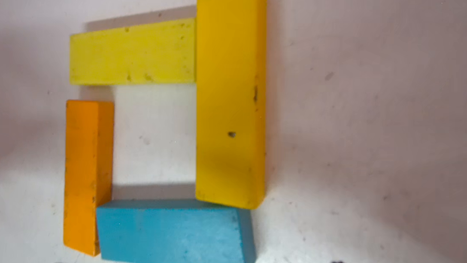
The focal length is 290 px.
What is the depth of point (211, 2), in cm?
13.4
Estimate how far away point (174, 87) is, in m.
0.16
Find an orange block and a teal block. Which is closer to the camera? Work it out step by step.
Orange block: at (88, 175), depth ≈ 17.6 cm
Teal block: at (191, 235), depth ≈ 14.3 cm
Compare the depths: 14.3 < 17.6
Answer: teal block
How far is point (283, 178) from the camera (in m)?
0.14
